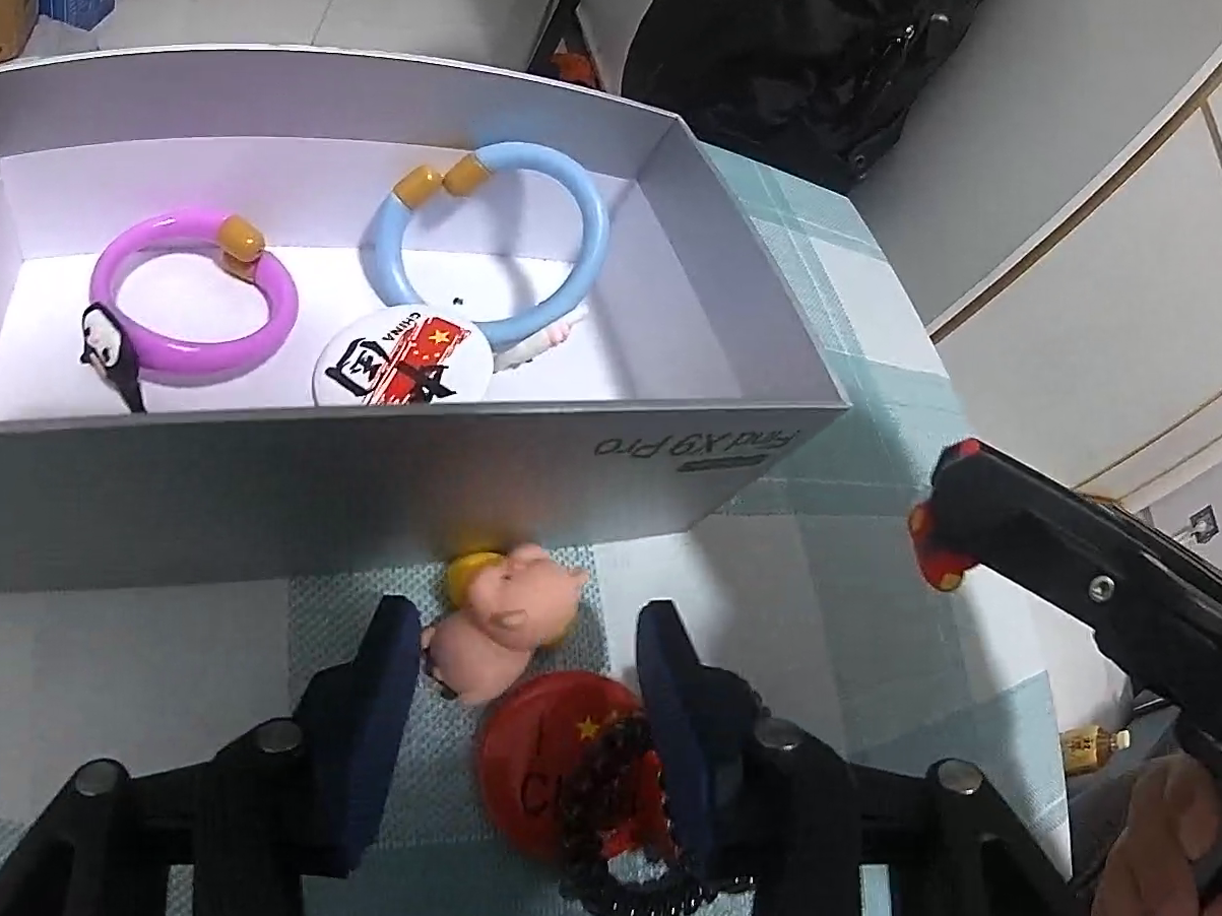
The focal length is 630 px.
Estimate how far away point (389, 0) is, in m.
1.07
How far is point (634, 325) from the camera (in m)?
0.17
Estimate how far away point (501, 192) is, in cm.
16.1
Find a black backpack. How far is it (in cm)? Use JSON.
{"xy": [792, 31], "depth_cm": 33.5}
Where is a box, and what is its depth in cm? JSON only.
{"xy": [573, 462], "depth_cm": 10.1}
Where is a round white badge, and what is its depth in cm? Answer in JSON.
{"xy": [409, 352], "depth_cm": 14.3}
